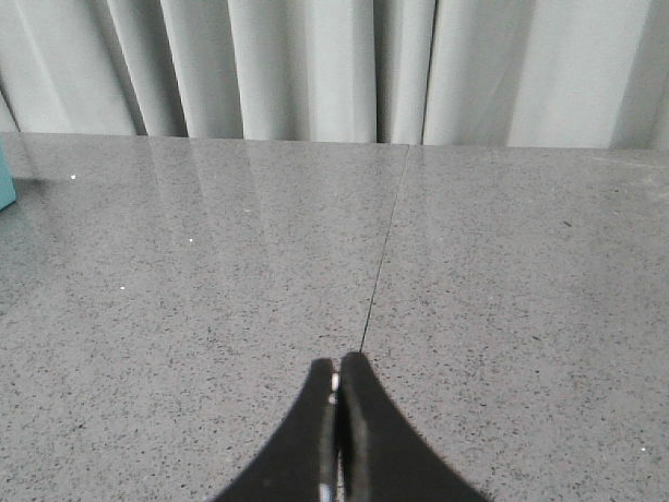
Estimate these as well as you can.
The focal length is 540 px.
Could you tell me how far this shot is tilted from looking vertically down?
Approximately 57°
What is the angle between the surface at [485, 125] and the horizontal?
Approximately 88°
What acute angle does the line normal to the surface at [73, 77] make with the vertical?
Approximately 86°
